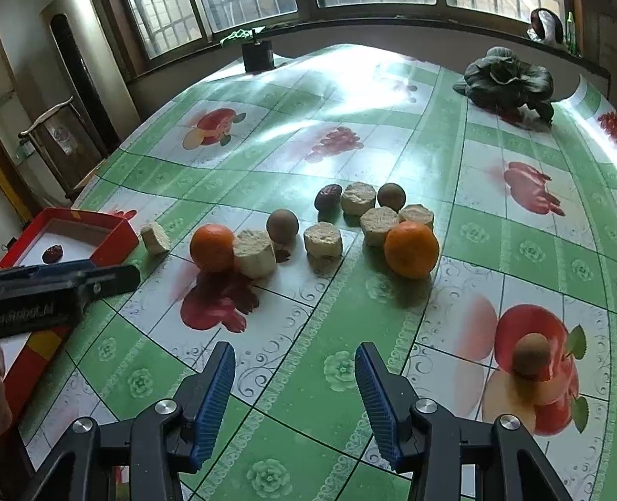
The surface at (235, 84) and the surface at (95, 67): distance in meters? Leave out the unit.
1.691
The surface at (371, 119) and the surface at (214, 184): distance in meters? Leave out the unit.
0.217
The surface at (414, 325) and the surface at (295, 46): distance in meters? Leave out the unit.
1.432
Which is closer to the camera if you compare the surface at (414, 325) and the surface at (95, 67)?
surface at (414, 325)
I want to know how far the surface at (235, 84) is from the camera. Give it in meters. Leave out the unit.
0.438
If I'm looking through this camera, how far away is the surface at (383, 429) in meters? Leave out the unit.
0.073
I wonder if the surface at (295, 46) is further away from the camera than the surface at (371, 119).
Yes
